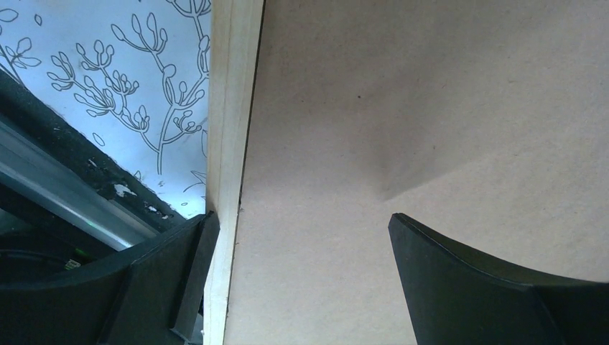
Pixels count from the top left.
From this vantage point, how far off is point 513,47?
It's roughly 11.5 centimeters from the lens.
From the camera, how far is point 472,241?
Looks like 19.3 centimeters.
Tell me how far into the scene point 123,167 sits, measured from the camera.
Approximately 14.1 centimeters.
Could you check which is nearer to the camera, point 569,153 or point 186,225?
The nearer one is point 186,225.
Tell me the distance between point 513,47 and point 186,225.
Just about 14.2 centimeters.
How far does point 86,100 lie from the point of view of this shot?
Point 86,100 sits about 11.9 centimeters away.
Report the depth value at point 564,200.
17.7 centimeters.
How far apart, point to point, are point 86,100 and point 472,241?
I get 21.6 centimeters.
